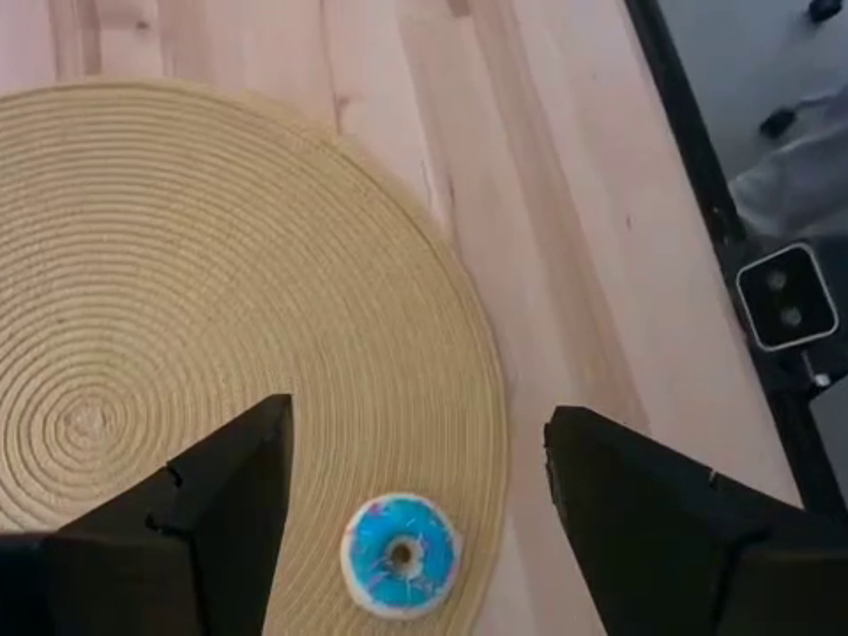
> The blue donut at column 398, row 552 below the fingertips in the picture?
Yes.
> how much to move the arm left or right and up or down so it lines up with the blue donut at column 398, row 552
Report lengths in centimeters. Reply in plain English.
Approximately 0.0 centimetres left and 11.4 centimetres down.
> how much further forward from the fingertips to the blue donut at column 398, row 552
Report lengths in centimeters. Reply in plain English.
Something like 9.3 centimetres.
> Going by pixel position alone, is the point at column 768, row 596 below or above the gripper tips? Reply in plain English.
In the photo, the point at column 768, row 596 is below the gripper tips.
